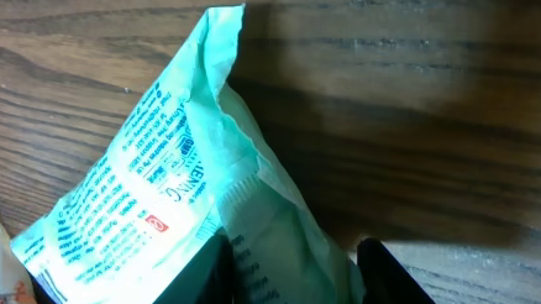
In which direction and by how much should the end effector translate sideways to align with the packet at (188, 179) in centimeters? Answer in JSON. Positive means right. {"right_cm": -2.7}
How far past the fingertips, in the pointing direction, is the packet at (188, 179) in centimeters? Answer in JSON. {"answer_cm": 0.6}
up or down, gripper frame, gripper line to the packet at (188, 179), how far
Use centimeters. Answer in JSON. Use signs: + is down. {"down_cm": -1.8}
